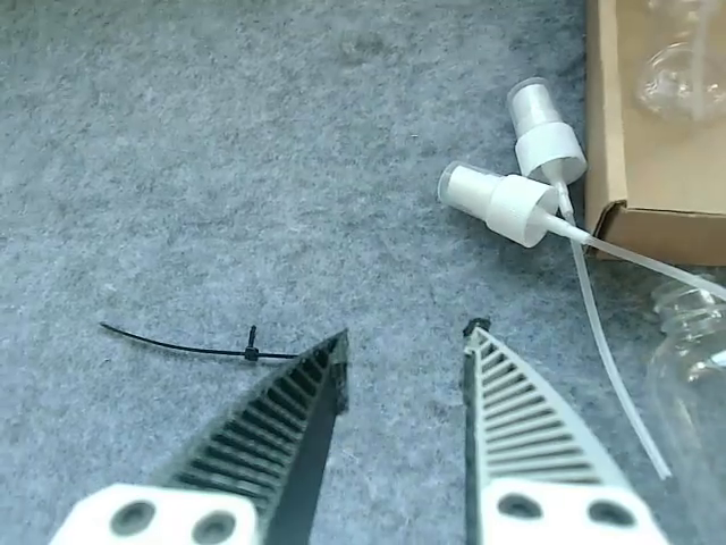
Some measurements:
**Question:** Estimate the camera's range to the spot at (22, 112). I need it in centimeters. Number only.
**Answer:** 29.2

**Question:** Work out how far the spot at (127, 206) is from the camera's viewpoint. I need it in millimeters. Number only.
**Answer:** 250

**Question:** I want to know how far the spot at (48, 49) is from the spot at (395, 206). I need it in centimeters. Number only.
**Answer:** 24.5

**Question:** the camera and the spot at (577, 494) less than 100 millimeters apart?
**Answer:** yep

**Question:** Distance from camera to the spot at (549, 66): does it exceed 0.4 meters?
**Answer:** nope

